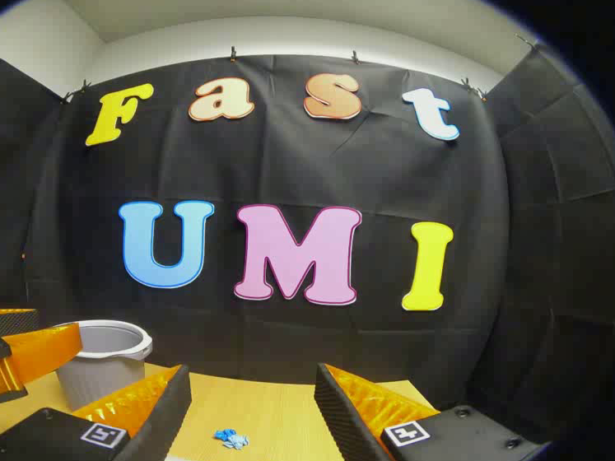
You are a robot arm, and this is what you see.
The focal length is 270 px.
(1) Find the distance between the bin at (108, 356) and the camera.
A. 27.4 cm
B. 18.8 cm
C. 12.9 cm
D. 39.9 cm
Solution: A
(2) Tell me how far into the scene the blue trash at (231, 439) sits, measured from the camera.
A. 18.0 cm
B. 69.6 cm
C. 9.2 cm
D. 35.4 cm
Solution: D
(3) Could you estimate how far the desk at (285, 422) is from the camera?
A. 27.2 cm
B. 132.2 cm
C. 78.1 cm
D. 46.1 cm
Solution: D
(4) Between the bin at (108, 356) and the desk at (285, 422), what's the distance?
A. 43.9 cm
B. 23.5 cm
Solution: A
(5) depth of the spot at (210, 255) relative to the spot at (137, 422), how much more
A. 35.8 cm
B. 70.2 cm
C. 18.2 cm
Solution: B
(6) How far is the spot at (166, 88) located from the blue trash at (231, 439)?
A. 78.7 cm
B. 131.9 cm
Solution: B
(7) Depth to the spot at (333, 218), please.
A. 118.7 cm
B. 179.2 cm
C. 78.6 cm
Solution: C
